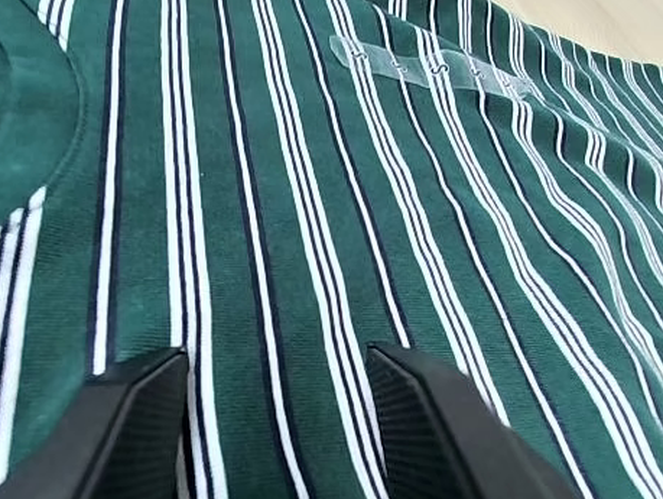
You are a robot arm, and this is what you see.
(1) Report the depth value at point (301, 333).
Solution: About 11.9 cm from the camera.
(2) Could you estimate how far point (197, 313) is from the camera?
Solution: 11.1 cm or so.
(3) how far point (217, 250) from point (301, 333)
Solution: About 3.4 cm.
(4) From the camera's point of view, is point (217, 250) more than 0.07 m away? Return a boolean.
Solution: True
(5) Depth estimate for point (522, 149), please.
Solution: Maybe 22.9 cm.
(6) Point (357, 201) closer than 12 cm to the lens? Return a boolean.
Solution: False
